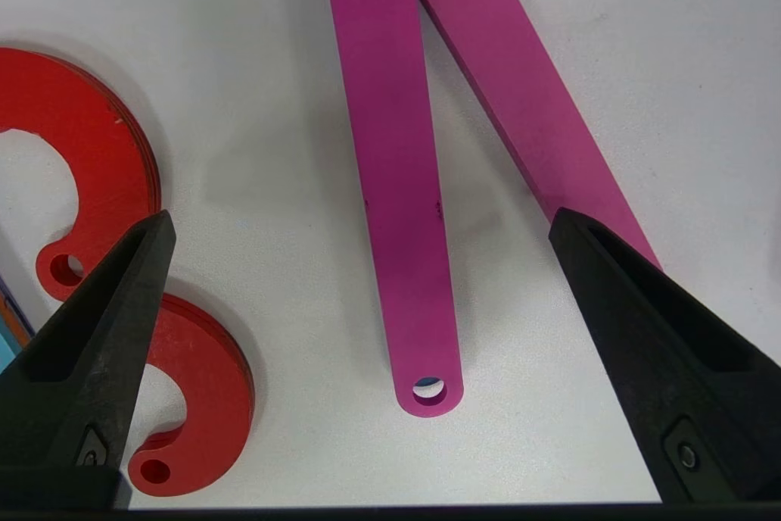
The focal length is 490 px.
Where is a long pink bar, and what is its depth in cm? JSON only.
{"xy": [374, 7], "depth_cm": 11.2}
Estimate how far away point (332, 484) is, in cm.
16.4
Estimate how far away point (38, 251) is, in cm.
14.4
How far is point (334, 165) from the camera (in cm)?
13.3
